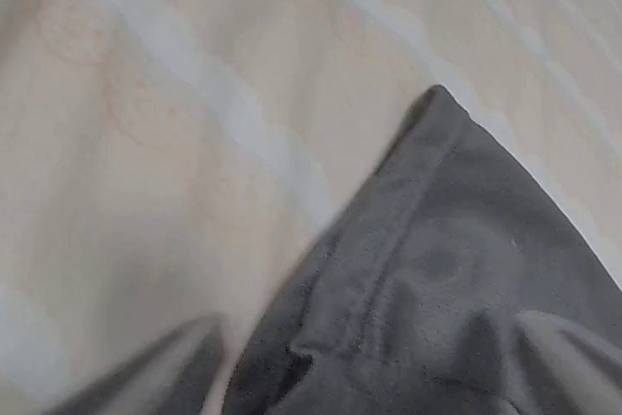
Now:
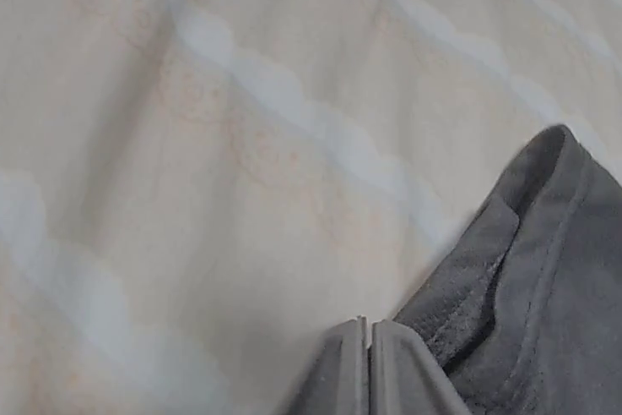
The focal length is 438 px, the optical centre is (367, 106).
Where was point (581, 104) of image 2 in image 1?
[503, 99]
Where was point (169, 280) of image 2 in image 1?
[14, 235]
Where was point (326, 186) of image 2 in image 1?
[203, 150]
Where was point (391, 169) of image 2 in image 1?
[279, 140]
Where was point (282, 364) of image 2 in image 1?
[128, 341]
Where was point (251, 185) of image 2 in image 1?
[119, 140]
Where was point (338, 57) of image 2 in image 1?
[242, 10]
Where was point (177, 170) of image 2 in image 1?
[40, 113]
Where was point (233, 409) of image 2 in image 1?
[70, 383]
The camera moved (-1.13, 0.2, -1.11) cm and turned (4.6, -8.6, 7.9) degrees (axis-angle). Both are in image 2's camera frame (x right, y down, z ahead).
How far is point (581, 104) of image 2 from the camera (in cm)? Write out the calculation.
Same point in image 1: (503, 99)
Lens distortion: too large to triangulate
Estimated depth ≈ 18.6 cm
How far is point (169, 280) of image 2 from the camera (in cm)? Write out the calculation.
Same point in image 1: (14, 235)
Lens distortion: too large to triangulate
Estimated depth ≈ 9.3 cm
